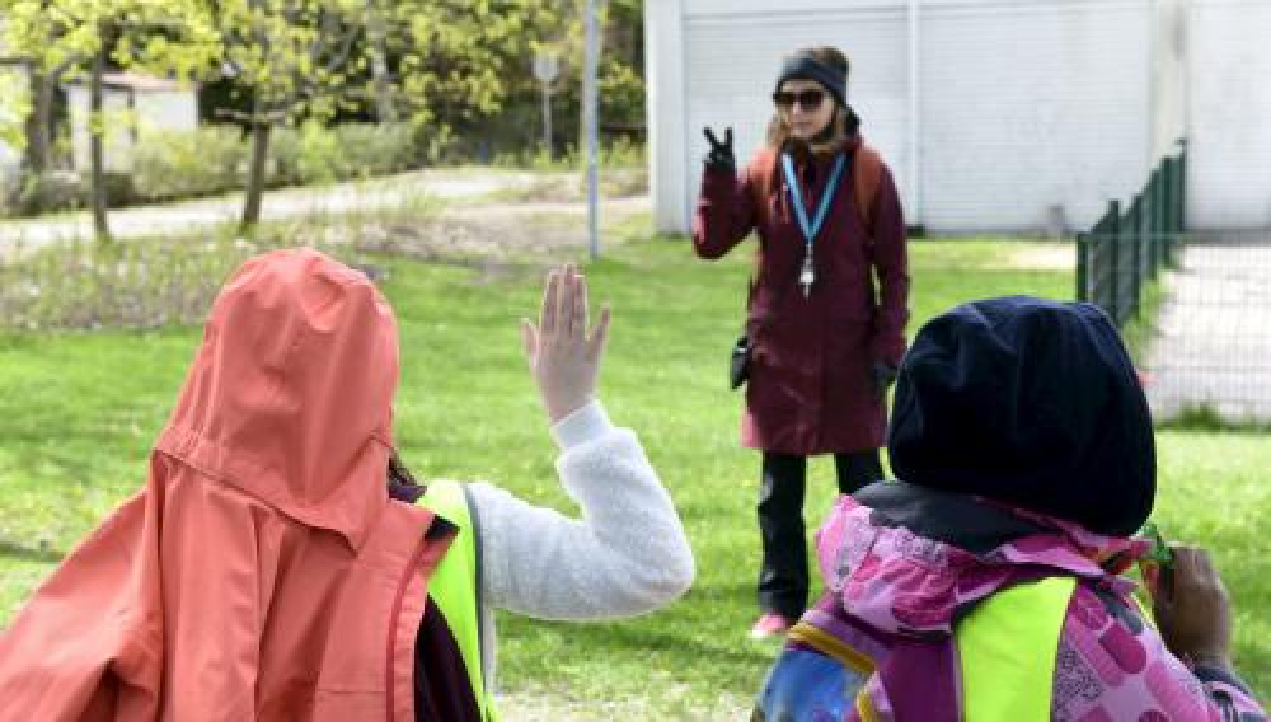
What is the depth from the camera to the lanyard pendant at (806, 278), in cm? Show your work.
Opposite edges: (812, 254), (803, 294)
True span across the view ≈ 12.7 cm
Span in pixels = √((812 - 803)² + (294 - 254)²) = 41 px
Focal length ≈ 1790 px
Distance = focal length × true span / span in pixels = 1790 × 12.7 / 41 = 554.5 cm
